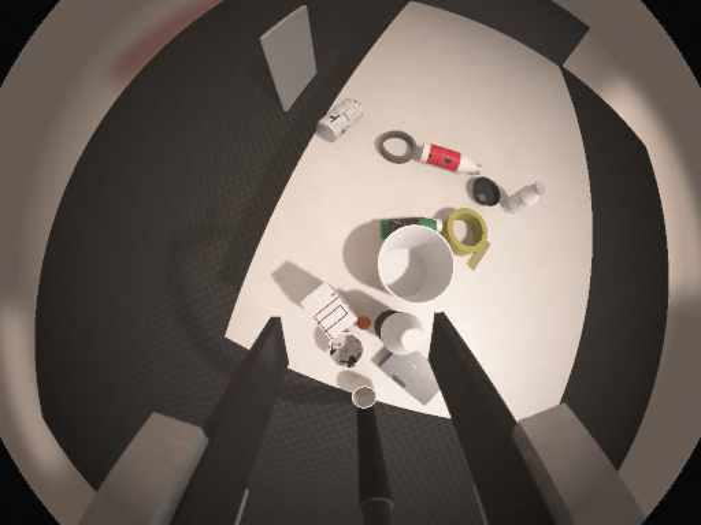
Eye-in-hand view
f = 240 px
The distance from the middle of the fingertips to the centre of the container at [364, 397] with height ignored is 17.1 cm.
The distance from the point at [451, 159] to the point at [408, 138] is 12.2 cm.
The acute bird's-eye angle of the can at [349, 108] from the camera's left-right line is 52°.
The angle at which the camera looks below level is 81°.
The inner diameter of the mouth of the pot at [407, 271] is 13.1 cm.
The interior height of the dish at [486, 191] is 1.8 cm.
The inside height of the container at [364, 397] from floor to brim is 6.0 cm.
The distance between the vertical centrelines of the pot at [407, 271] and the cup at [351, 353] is 19.6 cm.
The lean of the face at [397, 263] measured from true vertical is 90°.
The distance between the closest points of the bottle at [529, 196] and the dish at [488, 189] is 2.4 cm.
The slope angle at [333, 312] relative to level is 0°.
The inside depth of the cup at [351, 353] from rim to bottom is 6.3 cm.
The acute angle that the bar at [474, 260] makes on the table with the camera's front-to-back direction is 45°.
